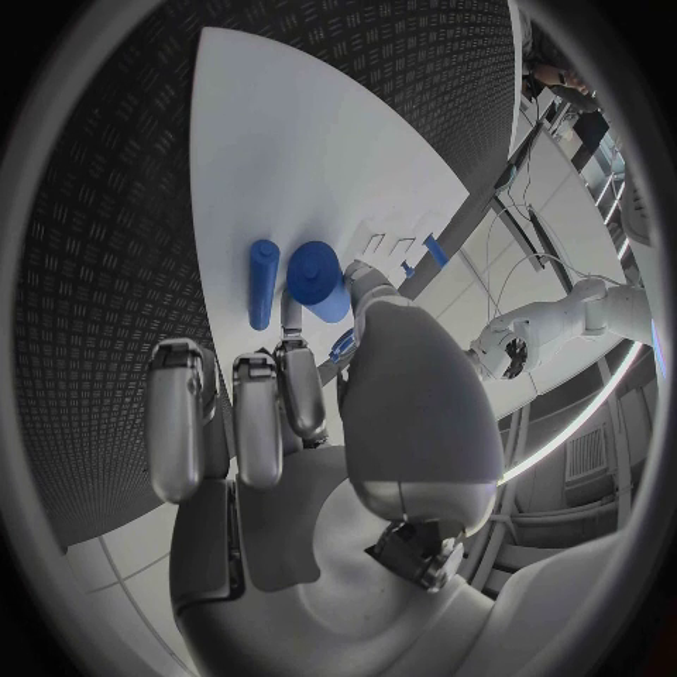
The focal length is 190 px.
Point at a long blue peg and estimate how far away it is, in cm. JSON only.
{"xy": [264, 282], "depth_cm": 8.6}
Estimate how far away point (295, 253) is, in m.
0.107
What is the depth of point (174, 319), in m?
0.081
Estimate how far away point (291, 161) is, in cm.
6.4
